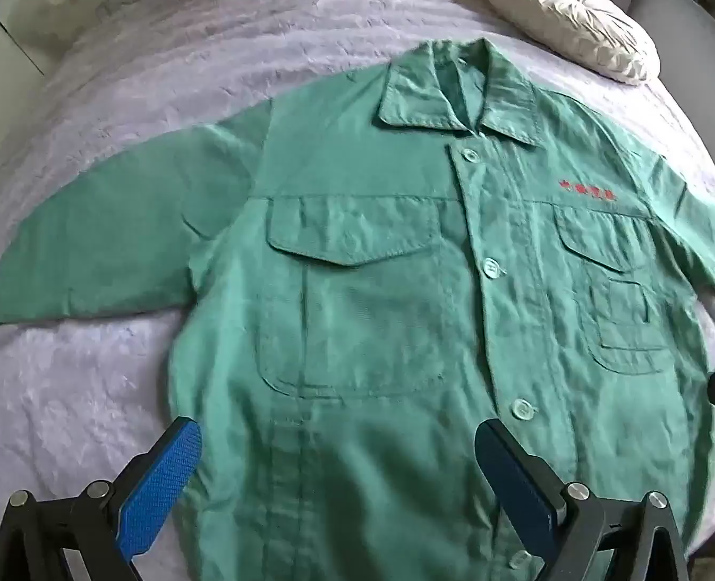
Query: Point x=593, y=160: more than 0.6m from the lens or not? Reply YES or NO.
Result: NO
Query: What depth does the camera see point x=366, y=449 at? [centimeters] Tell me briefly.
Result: Point x=366, y=449 is at a depth of 18.8cm.
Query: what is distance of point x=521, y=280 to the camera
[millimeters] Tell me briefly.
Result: From where the picture was taken, point x=521, y=280 is about 239mm away.
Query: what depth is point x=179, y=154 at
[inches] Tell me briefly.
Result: The depth of point x=179, y=154 is 11.7in.
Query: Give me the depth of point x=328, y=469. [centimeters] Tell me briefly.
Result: Point x=328, y=469 appears at a camera distance of 18.6cm.
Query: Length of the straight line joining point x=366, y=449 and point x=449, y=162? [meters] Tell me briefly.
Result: From point x=366, y=449 to point x=449, y=162 it is 0.252m.
